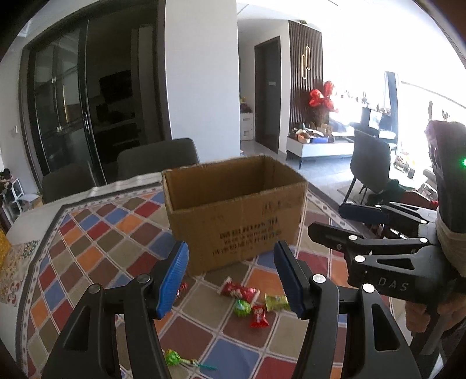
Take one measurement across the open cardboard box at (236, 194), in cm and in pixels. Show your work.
Actual size ~ 20.9 cm
Edge pixels: (228, 159), (251, 259)
Apparent size = sqrt((251 - 228)**2 + (259 - 159)**2) = 103 px
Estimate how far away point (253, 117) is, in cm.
344.9
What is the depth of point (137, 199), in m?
0.54
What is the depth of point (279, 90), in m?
2.56
